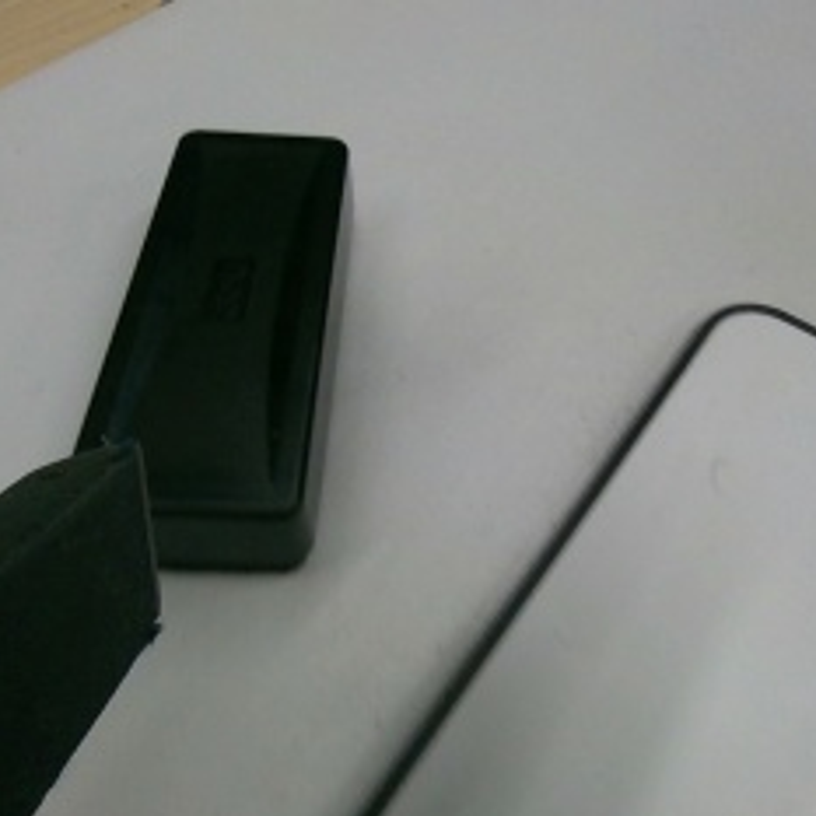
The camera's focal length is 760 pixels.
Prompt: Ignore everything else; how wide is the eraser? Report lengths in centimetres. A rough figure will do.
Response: 5

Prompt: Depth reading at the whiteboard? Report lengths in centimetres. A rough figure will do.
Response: 18

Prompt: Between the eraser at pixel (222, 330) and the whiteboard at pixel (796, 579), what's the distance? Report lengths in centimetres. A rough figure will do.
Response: 15

